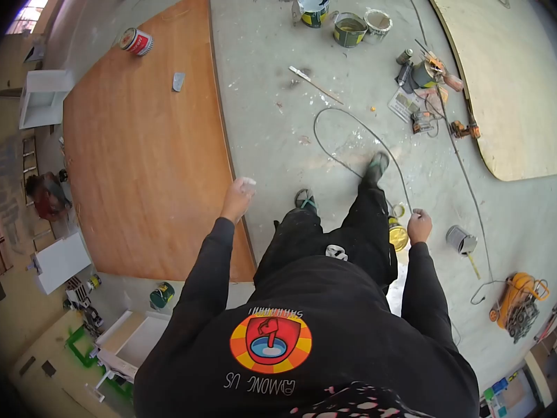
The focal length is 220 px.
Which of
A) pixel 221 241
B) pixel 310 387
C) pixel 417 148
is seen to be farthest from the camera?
pixel 417 148

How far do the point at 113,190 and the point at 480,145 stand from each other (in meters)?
2.552

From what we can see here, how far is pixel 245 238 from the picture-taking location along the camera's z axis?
121.2cm

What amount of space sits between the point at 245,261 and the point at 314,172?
0.664 metres

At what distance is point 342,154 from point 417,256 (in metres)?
0.838

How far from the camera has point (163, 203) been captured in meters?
1.216

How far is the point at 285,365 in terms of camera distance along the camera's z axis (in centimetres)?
17.5

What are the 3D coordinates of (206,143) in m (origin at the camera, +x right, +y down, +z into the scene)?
(-0.388, -0.348, 1.067)

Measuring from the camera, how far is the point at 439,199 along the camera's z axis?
111.6 centimetres

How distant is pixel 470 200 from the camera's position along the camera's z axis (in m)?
1.044

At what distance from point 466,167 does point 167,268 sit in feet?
7.266

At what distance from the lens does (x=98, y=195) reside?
1265 millimetres

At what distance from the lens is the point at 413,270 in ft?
1.485

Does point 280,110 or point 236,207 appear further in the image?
point 280,110

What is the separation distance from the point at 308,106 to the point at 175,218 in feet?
3.420

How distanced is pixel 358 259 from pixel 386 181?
826mm

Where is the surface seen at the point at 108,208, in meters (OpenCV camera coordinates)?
(-1.325, -0.002, 1.284)

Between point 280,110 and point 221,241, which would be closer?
point 221,241

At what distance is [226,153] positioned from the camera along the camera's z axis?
1066 millimetres

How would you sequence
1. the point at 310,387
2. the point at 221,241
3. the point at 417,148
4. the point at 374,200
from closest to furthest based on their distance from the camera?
the point at 310,387 < the point at 221,241 < the point at 374,200 < the point at 417,148

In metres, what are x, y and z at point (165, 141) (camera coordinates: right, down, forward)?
(-0.658, -0.386, 1.085)

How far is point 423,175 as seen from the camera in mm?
1104
